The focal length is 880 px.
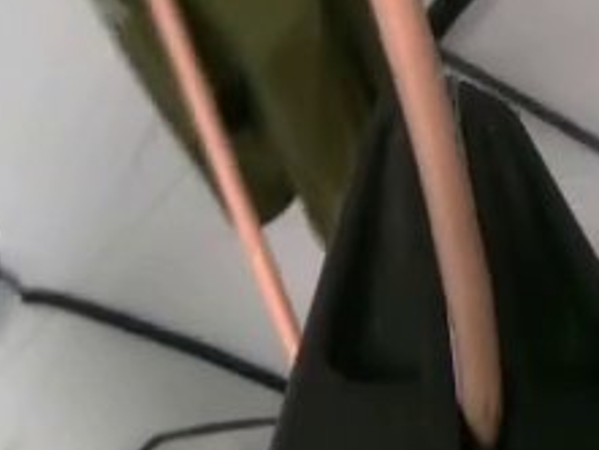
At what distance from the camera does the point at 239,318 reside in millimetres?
1176

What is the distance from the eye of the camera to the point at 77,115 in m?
1.327

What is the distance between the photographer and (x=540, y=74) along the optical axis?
1200 millimetres

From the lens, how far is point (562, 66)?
47.09 inches

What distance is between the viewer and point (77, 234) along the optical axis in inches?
49.60

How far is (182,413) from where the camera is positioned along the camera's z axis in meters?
1.149

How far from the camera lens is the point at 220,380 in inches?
45.47

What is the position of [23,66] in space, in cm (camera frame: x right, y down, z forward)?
(-42.5, -24.7, 137.2)

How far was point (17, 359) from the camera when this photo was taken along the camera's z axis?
1214mm

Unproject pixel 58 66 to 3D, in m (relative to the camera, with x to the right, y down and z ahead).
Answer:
(-0.369, -0.246, 1.362)

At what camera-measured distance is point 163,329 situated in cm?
118.8
